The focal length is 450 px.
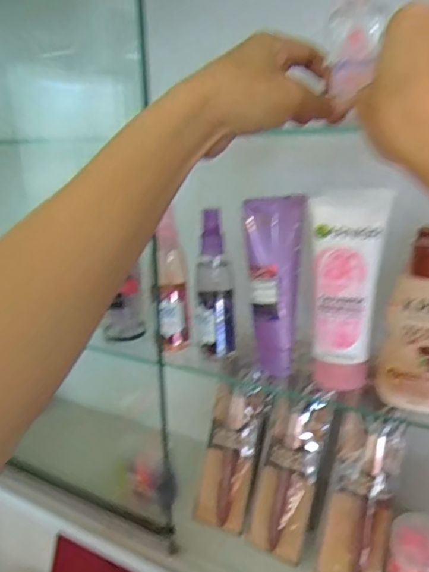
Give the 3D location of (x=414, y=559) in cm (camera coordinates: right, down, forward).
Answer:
(16.8, 23.0, 37.8)

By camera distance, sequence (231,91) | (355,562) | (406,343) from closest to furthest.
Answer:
(231,91)
(406,343)
(355,562)

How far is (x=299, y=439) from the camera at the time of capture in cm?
48.3

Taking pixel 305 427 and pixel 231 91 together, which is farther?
pixel 305 427

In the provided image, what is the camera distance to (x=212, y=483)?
52.1 cm

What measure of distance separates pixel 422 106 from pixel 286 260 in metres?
0.19

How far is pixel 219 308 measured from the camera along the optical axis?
421 millimetres

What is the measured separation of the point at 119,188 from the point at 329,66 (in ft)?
0.62

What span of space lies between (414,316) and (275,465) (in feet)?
0.84

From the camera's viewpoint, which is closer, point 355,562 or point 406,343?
point 406,343

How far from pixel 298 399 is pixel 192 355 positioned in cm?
12.8

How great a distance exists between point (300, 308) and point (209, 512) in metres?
0.28

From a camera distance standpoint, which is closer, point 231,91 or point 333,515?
point 231,91

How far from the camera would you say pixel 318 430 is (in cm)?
47.6

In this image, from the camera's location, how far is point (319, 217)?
0.35 m

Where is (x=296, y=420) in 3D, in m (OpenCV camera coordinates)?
(0.089, 0.146, 0.486)

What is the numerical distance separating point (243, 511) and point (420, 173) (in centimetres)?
42.5

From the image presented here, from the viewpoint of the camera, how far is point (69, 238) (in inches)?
8.72

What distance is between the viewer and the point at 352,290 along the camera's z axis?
352mm

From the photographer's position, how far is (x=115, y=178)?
0.782 feet

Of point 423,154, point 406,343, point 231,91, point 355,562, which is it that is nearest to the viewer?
point 423,154

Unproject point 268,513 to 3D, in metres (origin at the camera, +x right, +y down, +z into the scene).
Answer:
(0.058, 0.244, 0.482)

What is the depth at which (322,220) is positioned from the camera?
1.145 ft
